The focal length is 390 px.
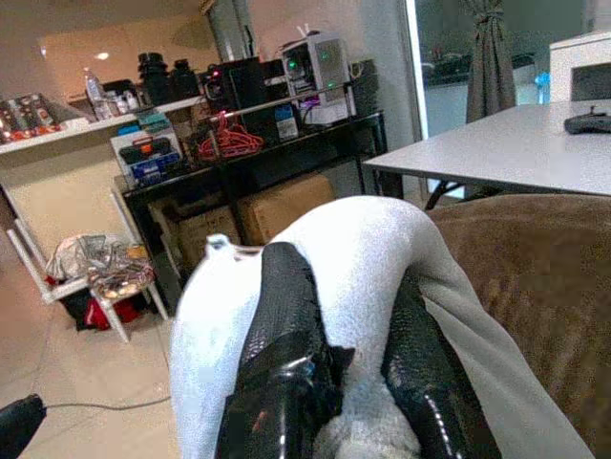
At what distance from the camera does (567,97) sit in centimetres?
112.7

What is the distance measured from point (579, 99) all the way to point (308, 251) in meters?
1.339

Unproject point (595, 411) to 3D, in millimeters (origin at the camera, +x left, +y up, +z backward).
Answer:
(-311, -199, -418)

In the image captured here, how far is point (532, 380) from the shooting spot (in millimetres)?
118

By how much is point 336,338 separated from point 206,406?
0.049m

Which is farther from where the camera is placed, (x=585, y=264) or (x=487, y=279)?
(x=487, y=279)

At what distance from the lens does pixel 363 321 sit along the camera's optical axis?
62mm

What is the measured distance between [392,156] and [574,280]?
2.029 ft

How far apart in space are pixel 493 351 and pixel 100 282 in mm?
1858

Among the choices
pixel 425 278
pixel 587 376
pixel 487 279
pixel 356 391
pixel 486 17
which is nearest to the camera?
pixel 356 391

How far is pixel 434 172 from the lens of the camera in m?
0.832

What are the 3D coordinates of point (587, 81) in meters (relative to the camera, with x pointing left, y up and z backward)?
(-0.775, 0.396, -1.066)

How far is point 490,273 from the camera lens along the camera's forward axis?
1.839ft

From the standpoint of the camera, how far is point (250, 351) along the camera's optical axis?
64 millimetres

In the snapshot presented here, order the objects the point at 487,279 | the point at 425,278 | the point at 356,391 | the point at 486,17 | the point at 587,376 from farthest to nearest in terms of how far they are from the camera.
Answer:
1. the point at 486,17
2. the point at 487,279
3. the point at 587,376
4. the point at 425,278
5. the point at 356,391

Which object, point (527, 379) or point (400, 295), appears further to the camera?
point (527, 379)

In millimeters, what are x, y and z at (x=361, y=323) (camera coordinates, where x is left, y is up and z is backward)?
(-9, -16, -62)

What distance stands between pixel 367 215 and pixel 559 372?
50.3cm

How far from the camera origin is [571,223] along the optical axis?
50.0 centimetres

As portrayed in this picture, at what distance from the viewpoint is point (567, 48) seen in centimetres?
108.1

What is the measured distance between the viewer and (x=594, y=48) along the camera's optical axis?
3.362 feet

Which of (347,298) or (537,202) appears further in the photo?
(537,202)
